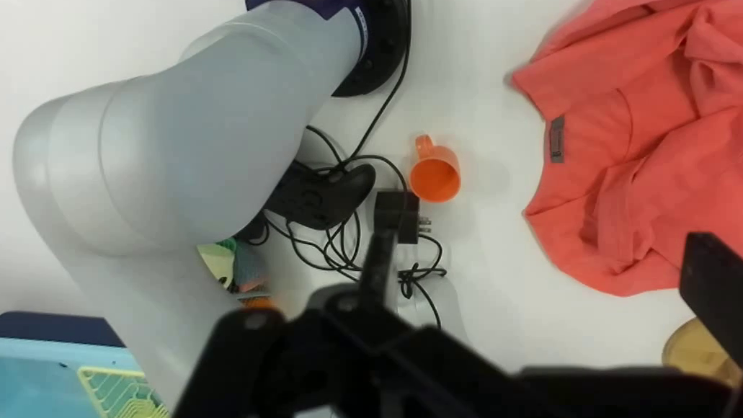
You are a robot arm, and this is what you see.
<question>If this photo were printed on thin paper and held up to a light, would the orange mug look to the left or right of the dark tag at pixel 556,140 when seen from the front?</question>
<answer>left</answer>
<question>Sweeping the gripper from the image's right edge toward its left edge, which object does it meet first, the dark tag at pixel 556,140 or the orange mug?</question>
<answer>the dark tag</answer>
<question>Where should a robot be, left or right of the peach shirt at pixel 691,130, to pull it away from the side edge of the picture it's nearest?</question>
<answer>left</answer>
